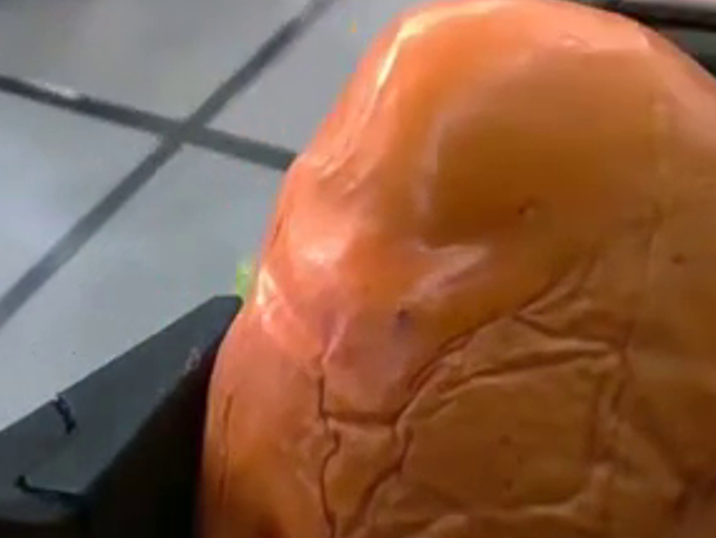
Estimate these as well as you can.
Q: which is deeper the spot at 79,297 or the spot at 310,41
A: The spot at 310,41
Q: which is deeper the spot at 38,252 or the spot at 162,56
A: The spot at 162,56
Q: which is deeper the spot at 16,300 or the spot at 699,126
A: The spot at 16,300
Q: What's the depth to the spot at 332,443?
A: 0.2 feet
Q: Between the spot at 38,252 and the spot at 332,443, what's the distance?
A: 7.0 feet
